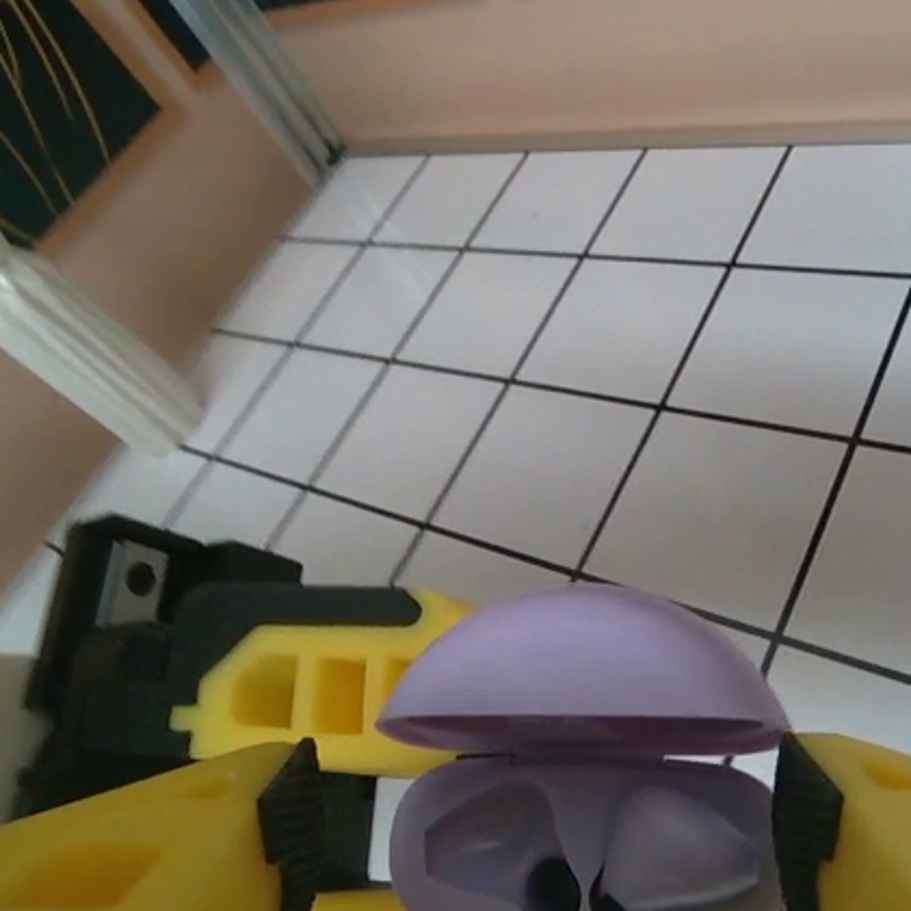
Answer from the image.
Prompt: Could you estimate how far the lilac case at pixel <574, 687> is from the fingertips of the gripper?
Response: 12 millimeters

